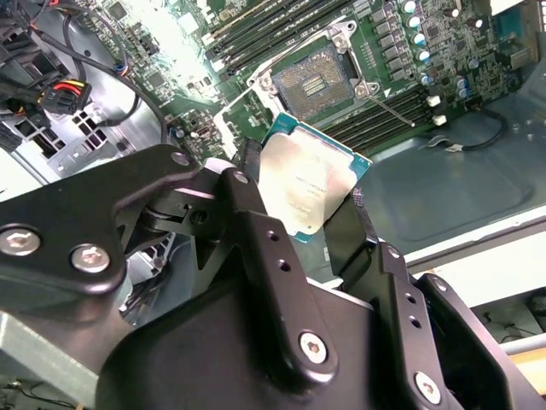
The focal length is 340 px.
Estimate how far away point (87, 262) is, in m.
0.061
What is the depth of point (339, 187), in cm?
14.7
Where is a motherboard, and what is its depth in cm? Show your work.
Position in the image: (376, 73)
Endpoints: (132, 79), (519, 79)
Size in pixels = 519 - 132 = 387 px
Physical size ≈ 34.3 cm
Depth = focal length · physical size / size in pixels = 340 · 34.3 / 387 = 30.1 cm
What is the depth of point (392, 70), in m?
0.292
